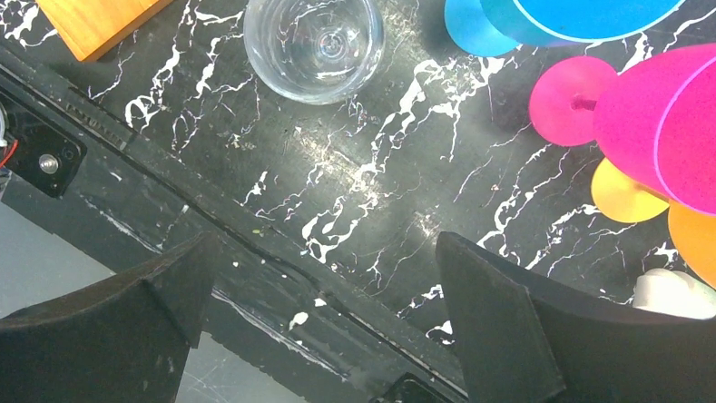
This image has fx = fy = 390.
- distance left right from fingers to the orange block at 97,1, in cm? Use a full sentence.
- The off-center distance of the orange block at 97,1 from the gripper centerline is 18.7 cm to the left.
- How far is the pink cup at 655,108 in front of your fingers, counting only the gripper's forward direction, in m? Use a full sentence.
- Projected onto the approach axis, the distance from the fingertips to the pink cup at 655,108 comes to 0.063 m.
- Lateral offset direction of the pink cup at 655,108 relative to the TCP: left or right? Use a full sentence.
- Measured against the claw, the pink cup at 655,108 lies right.
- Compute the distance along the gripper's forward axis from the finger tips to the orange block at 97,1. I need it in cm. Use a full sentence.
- The approach depth from the fingertips to the orange block at 97,1 is about 25.3 cm.
